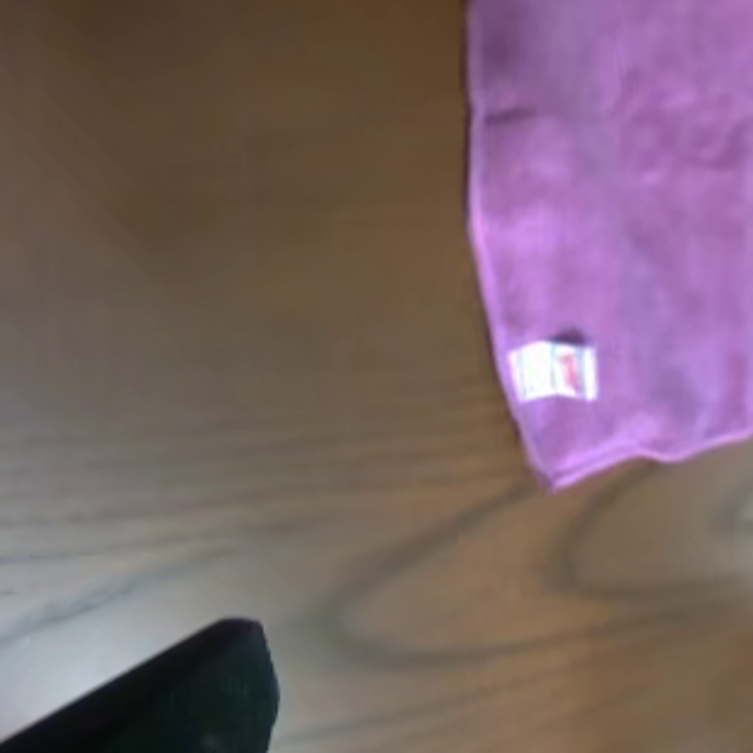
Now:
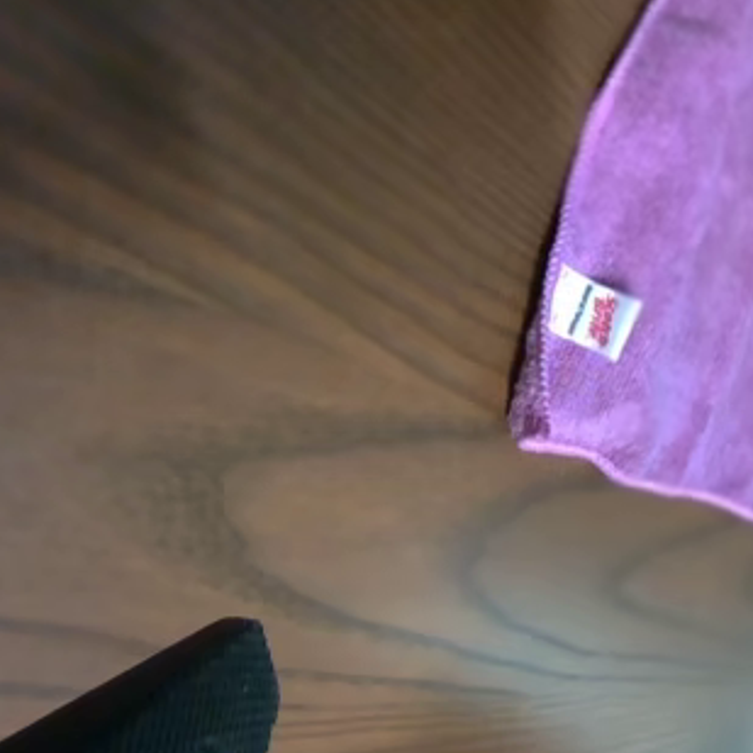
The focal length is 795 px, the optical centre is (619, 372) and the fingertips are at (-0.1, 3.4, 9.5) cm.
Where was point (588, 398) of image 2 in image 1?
[595, 427]
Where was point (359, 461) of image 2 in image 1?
[433, 560]
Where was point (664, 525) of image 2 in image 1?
out of view
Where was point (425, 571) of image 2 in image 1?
[530, 597]
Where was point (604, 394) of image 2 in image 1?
[605, 420]
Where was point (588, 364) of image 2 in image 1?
[580, 406]
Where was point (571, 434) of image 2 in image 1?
[599, 454]
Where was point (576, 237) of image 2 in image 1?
[512, 324]
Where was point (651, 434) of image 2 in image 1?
[693, 405]
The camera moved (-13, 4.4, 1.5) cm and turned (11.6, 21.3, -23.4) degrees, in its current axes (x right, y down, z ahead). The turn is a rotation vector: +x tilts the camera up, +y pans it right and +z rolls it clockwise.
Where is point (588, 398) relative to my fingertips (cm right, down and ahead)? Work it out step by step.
In image 1: (595, 427)
Lens distortion: small
Corrected for the turn = (595, 427) rotated by (-11.6, -21.3, 23.4) degrees = (223, 522)
Parallax in x = 223 - 588 = -365 px
Pixels from centre = 223 - 619 = -396 px
Depth = (focal length · move right - pixels from centre · move ahead) / parallax = (795 · (-13) - (-396) · 1.5) / (-365) = (-10335 - (-594)) / (-365) = -9741 / (-365) = 26.7 cm
Right of the camera = (x - centre x) · depth / focal length = (588 - 619) · 26.7 / 795 = -1.0 cm
Down from the camera = (y - centre y) · depth / focal length = (398 - 372) · 26.7 / 795 = 0.9 cm
Offset = (right, down, depth) - fingertips = (-1.0, 0.9, 26.7) - (-0.1, 3.4, 9.5) = (-0.9, -2.5, 17.2) cm
If I closed now, would that point be between the fingertips? no
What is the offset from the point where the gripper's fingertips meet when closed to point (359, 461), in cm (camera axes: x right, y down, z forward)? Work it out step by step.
In image 1: (433, 560)
Lens distortion: small
Corrected for the turn = (433, 560) rotated by (-11.6, -21.3, 23.4) degrees = (-69, 608)
Parallax in x = -69 - 359 = -428 px
Pixels from centre = -69 - 619 = -688 px
Depth = (focal length · move right - pixels from centre · move ahead) / parallax = (795 · (-13) - (-688) · 1.5) / (-428) = (-10335 - (-1032)) / (-428) = -9303 / (-428) = 21.7 cm
Right of the camera = (x - centre x) · depth / focal length = (359 - 619) · 21.7 / 795 = -7.1 cm
Down from the camera = (y - centre y) · depth / focal length = (461 - 372) · 21.7 / 795 = 2.4 cm
Offset = (right, down, depth) - fingertips = (-7.1, 2.4, 21.7) - (-0.1, 3.4, 9.5) = (-7.0, -1.0, 12.2) cm
If I closed now, would that point be between the fingertips? no
